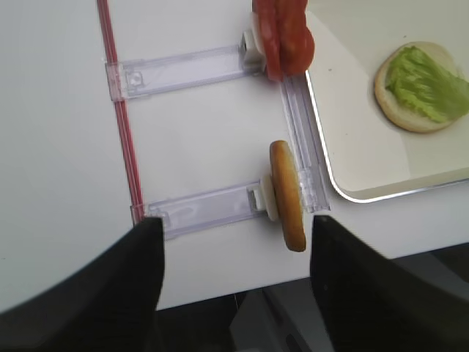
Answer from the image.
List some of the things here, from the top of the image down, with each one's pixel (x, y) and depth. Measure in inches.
1. red tomato slice: [272, 31], 11.9 in
2. red tomato slice: [297, 49], 12.4 in
3. clear plastic rail: [135, 78], 14.1 in
4. green lettuce leaf: [420, 84], 13.5 in
5. red strip: [129, 156], 13.8 in
6. white tray: [369, 158], 14.1 in

